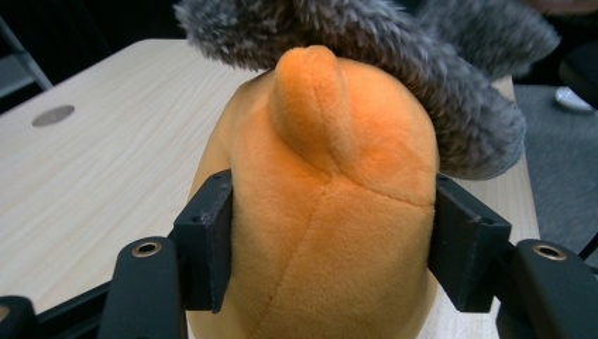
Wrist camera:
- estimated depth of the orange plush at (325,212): 2.9 inches
